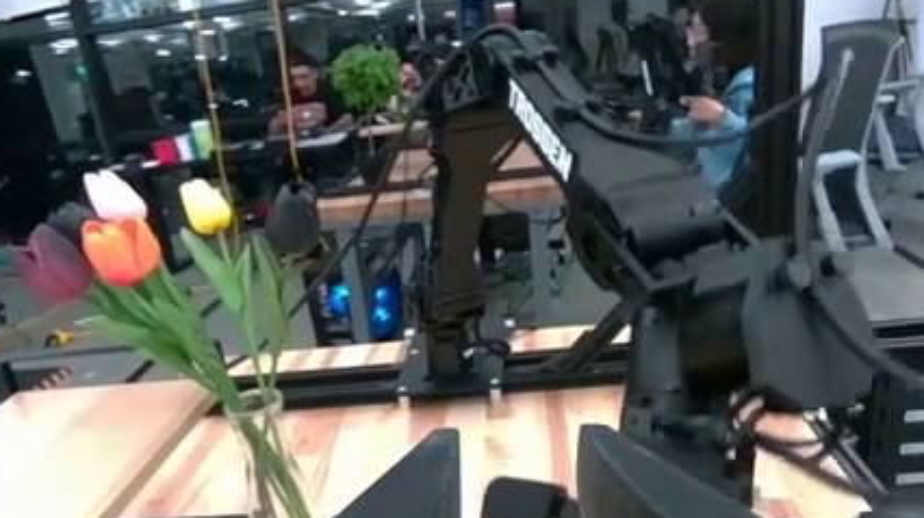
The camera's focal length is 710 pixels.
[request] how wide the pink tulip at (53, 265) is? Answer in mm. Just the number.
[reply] 42
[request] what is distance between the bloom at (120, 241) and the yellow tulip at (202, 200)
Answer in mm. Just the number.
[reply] 160
